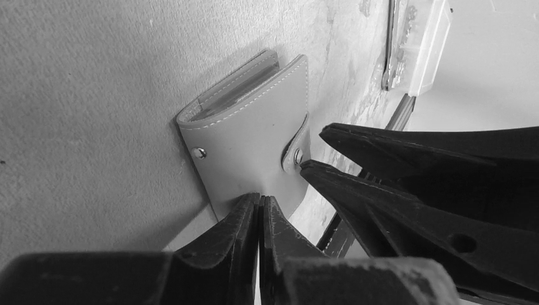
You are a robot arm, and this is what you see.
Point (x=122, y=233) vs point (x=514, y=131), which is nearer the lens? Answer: That's point (x=122, y=233).
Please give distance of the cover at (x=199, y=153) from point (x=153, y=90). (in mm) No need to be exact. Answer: About 31 mm apart.
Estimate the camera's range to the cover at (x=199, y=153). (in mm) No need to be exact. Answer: Estimated at 117 mm.
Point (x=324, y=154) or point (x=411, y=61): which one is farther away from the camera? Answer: Point (x=411, y=61) is more distant.
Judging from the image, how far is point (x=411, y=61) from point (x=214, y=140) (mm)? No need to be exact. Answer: I get 387 mm.
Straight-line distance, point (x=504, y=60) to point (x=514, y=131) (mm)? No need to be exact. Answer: Just about 570 mm.
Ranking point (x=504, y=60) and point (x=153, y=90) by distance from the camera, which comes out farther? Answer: Probably point (x=504, y=60).
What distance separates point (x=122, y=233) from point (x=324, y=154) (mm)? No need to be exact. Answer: roughly 205 mm
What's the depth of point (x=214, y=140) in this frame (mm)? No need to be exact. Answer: I'd say 114 mm.
